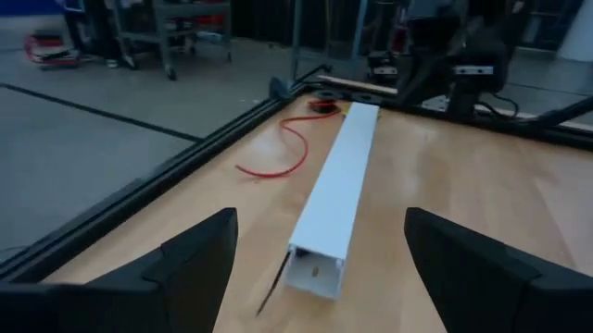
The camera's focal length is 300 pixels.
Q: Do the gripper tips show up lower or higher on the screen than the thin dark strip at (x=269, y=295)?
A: higher
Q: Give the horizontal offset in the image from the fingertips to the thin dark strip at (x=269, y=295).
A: 37 mm left
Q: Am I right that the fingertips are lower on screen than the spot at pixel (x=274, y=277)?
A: no
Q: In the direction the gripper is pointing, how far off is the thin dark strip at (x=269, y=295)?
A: 119 mm
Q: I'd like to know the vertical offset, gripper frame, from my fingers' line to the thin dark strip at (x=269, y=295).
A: 145 mm down
